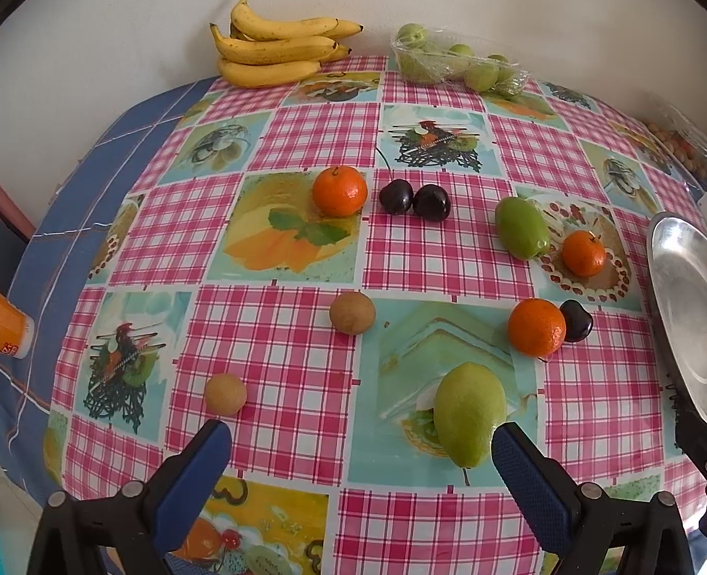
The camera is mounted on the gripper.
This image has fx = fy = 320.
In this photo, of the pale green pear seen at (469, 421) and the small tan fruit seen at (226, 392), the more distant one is the small tan fruit.
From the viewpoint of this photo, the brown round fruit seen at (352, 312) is 17.8 cm away.
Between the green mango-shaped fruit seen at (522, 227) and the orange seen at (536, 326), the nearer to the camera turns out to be the orange.
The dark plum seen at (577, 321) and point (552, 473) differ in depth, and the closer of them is point (552, 473).
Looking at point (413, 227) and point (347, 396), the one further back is point (413, 227).
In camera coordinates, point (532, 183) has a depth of 24.9 cm.
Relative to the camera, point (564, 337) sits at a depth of 15.5 cm.
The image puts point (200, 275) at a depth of 22.5 cm.
